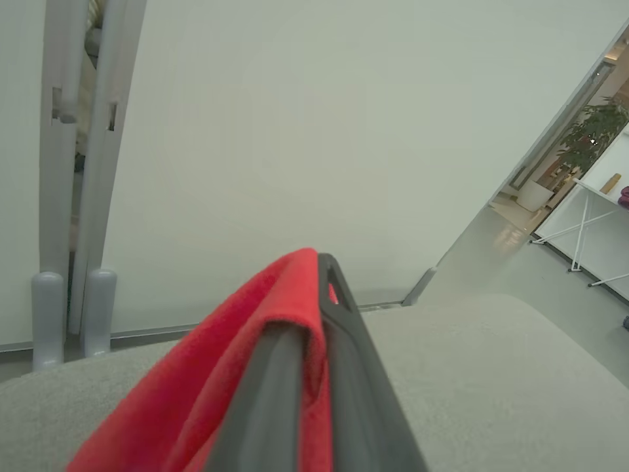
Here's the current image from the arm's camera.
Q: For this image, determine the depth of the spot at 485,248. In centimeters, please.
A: 262.0 cm
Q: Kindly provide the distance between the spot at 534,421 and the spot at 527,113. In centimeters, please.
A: 72.1 cm
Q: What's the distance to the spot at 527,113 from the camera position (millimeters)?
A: 823 mm
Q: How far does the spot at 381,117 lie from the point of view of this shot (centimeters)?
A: 59.5 cm
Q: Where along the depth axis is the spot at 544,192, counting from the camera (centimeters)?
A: 386.1 cm
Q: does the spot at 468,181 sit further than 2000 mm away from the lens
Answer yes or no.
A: no
